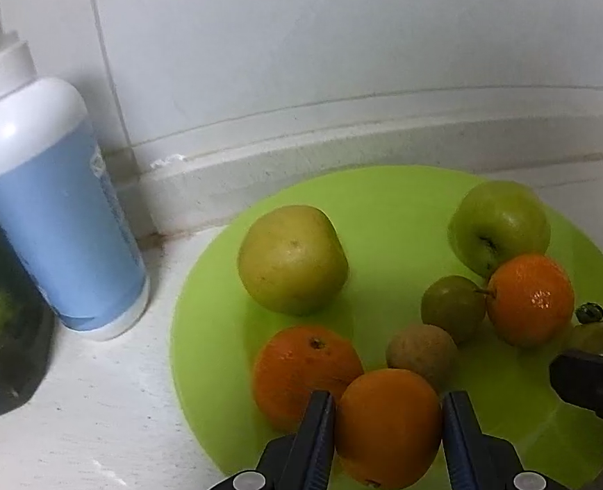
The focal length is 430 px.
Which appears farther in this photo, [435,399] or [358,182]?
[358,182]

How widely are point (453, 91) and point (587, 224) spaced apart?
12.9 cm

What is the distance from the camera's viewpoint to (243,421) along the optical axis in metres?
0.15

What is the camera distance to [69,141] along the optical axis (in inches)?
6.15

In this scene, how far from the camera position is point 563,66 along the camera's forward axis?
0.26 metres

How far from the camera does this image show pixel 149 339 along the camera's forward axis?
213 millimetres

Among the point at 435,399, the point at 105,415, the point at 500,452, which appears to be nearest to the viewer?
the point at 500,452

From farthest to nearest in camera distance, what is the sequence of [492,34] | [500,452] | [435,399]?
[492,34] → [435,399] → [500,452]

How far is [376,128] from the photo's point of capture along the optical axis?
10.39 inches

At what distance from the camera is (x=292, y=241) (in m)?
0.18

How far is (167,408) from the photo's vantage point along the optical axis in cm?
18.0

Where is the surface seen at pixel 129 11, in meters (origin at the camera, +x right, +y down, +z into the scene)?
(-0.100, -0.129, 0.198)

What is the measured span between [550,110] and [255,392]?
11.30 inches

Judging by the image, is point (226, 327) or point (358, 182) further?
point (358, 182)

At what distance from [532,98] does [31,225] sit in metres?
0.32

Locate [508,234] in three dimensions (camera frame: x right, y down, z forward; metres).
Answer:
(0.094, -0.006, 0.178)

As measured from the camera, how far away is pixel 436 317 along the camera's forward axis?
169 mm

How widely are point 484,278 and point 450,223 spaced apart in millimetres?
34

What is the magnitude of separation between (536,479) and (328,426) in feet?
0.17

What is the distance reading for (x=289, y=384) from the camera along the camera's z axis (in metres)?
0.14

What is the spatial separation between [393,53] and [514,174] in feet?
0.43

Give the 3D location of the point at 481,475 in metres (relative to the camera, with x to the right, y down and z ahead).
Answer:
(0.035, 0.046, 0.071)
